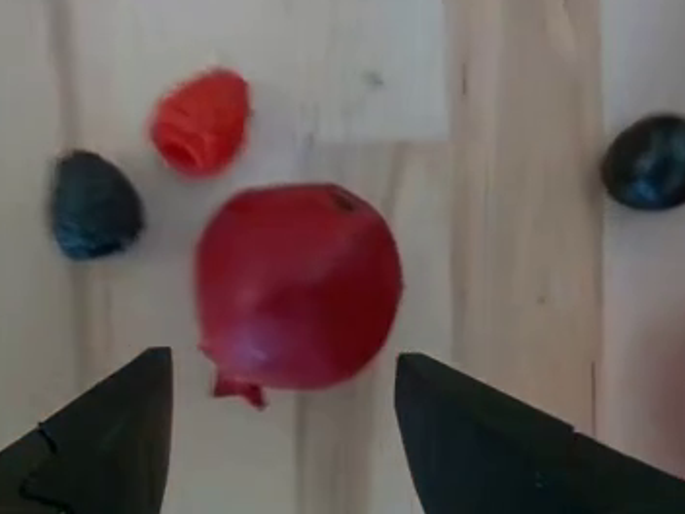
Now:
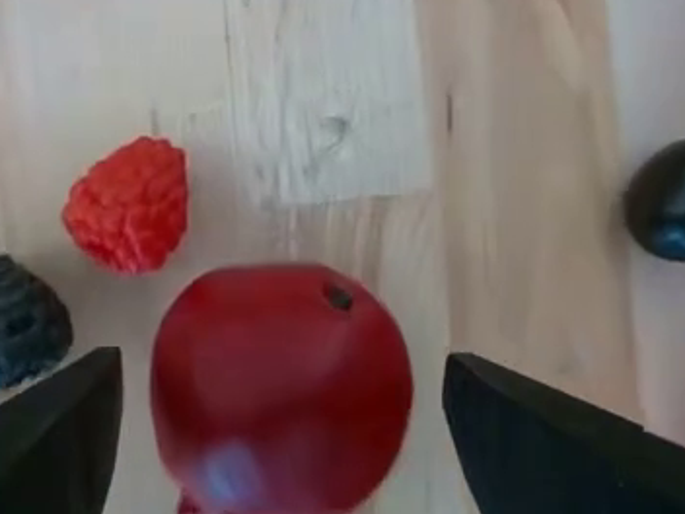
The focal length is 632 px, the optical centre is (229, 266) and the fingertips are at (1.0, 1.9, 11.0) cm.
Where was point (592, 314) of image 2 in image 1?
[569, 253]
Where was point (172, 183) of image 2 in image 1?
[238, 104]
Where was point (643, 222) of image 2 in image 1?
[615, 177]
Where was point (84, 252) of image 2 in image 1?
[160, 153]
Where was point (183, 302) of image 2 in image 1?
[228, 207]
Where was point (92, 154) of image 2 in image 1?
[176, 75]
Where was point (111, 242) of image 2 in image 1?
[187, 141]
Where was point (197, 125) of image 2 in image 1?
[260, 67]
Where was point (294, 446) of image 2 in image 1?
[305, 321]
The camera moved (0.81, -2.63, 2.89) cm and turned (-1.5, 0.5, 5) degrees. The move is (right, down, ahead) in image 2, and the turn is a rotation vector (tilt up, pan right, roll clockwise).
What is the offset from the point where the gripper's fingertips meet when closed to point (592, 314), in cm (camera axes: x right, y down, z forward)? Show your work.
Match in image 1: (569, 253)
Lens distortion: small
With the camera's turn undone = (569, 253) rotated by (1.5, -0.5, -5) degrees = (559, 207)
Parallax in y = 207 - 314 = -107 px
Pixels from centre = 207 - 266 = -59 px
Depth = (focal length * move down - pixels from centre * move ahead) / parallax = (632 * (-2.63) - (-59) * 2.89) / (-107) = (-1662.16 - (-170.51)) / (-107) = -1491.65 / (-107) = 13.9 cm
Right of the camera = (x - centre x) * depth / focal length = (592 - 229) * 13.9 / 632 = 8.0 cm
Down from the camera = (y - centre y) * depth / focal length = (314 - 266) * 13.9 / 632 = 1.1 cm
Offset = (right, down, depth) - fingertips = (8.0, 1.1, 13.9) - (1.0, 1.9, 11.0) = (7.0, -0.8, 2.9) cm
Would the fingertips close on that exact spot? no
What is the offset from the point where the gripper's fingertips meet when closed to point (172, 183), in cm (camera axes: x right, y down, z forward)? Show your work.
Match in image 1: (238, 104)
Lens distortion: small
With the camera's turn undone = (238, 104) rotated by (1.5, -0.5, -5) degrees = (218, 86)
Parallax in y = 86 - 183 = -97 px
Pixels from centre = 86 - 266 = -180 px
Depth = (focal length * move down - pixels from centre * move ahead) / parallax = (632 * (-2.63) - (-180) * 2.89) / (-97) = (-1662.16 - (-520.2)) / (-97) = -1141.96 / (-97) = 11.8 cm
Right of the camera = (x - centre x) * depth / focal length = (172 - 229) * 11.8 / 632 = -1.1 cm
Down from the camera = (y - centre y) * depth / focal length = (183 - 266) * 11.8 / 632 = -1.5 cm
Offset = (right, down, depth) - fingertips = (-1.1, -1.5, 11.8) - (1.0, 1.9, 11.0) = (-2.1, -3.4, 0.8) cm
Would the fingertips close on that exact spot? no
